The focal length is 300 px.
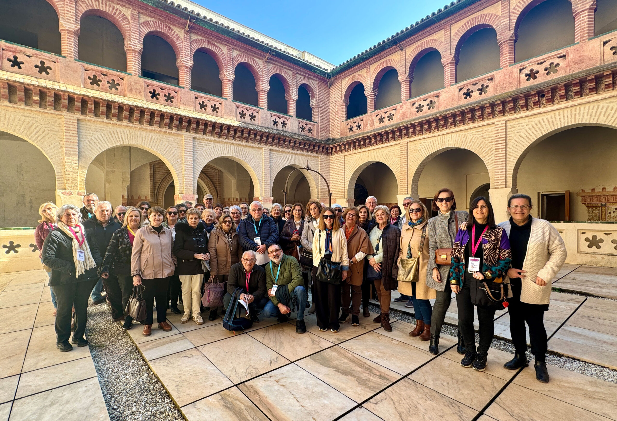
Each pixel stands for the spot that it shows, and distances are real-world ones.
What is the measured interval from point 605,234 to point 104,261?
11676 millimetres

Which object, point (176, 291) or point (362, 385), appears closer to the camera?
point (362, 385)

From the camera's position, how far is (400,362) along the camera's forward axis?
3.29m

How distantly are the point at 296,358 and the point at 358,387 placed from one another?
819 millimetres

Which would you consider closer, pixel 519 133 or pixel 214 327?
pixel 214 327

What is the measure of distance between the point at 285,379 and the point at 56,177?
30.3 feet

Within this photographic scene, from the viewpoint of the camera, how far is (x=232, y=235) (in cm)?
482

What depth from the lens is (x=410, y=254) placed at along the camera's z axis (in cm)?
375

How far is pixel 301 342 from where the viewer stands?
381cm

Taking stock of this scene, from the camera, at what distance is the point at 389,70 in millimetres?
14078

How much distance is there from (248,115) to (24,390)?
440 inches

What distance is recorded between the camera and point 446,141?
11.0 metres

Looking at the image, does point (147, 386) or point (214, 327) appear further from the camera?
point (214, 327)

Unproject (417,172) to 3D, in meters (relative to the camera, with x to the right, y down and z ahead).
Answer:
(4.36, -1.52, 11.97)

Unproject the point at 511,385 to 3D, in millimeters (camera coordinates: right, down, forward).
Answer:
(1916, 1652, 2824)

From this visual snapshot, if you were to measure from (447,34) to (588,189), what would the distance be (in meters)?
7.39

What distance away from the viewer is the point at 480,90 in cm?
1026

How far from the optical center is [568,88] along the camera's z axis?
8.38 metres

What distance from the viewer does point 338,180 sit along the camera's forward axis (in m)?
14.6

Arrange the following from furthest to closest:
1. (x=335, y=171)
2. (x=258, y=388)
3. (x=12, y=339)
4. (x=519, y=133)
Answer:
(x=335, y=171) → (x=519, y=133) → (x=12, y=339) → (x=258, y=388)

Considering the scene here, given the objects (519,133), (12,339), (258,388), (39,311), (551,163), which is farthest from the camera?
(551,163)

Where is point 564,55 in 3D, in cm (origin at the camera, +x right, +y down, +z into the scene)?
(741, -449, 864)

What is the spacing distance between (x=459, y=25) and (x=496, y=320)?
10585mm
